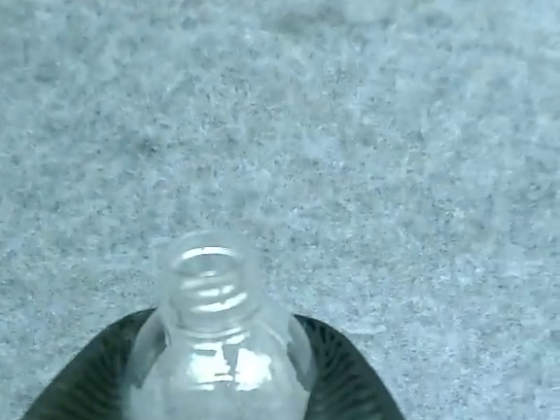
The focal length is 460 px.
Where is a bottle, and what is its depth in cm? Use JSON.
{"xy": [220, 372], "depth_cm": 11.2}
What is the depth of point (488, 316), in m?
0.19
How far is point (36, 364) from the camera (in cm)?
17.8
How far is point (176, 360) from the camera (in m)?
0.11
